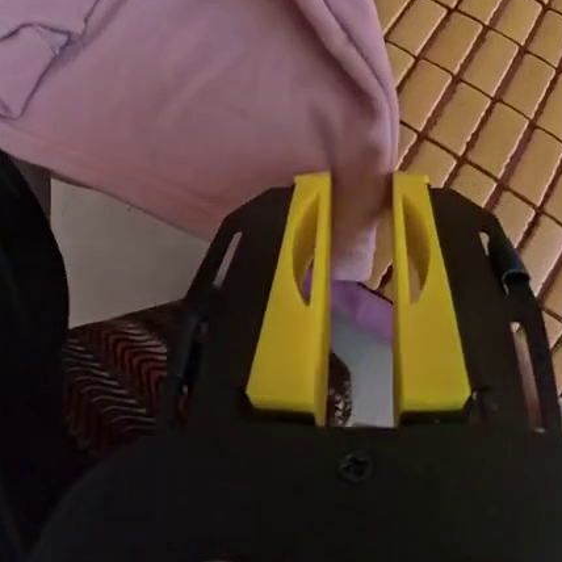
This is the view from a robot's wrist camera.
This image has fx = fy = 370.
Would the spot at [503, 11] be farther from the viewpoint than the spot at [286, 399]? Yes
Can you tell how far the spot at [183, 475] is from the camera (centimeters)? Reply in plain English. Relative to the camera, the spot at [183, 475] sits at a depth of 5.6cm.
What's the depth to the spot at [510, 131] (centimeters)? Reply in plain English. The estimated depth of the spot at [510, 131] from the camera is 14.7cm.
How far from the camera would you say the spot at [550, 135] is (centimeters)? Reply in plain English. Relative to the camera, the spot at [550, 135] sits at a depth of 14.1cm.
How far back from the lens is the spot at [226, 403] (centimeters)? Reply in plain English. In camera coordinates, the spot at [226, 403] has a depth of 6.8cm.
Please compute the straight-line distance between the spot at [550, 135] and the spot at [503, 11]. (in centimeters) Reply in plain English. The distance from the spot at [550, 135] to the spot at [503, 11] is 7.8cm.
